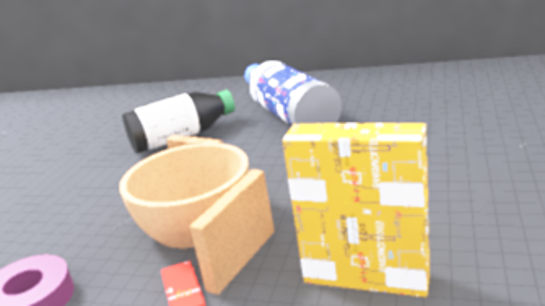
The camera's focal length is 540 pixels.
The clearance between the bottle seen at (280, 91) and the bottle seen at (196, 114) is 3 centimetres.
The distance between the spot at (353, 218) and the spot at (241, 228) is 10 centimetres.
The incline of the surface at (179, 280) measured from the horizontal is 0°.
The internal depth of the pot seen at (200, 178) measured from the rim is 5 centimetres.
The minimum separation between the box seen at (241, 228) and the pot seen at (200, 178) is 1 centimetre.
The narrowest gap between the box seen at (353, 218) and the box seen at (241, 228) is 5 centimetres.
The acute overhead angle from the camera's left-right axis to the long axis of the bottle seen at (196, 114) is 28°.
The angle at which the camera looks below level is 25°.
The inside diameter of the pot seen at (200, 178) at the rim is 10 centimetres.
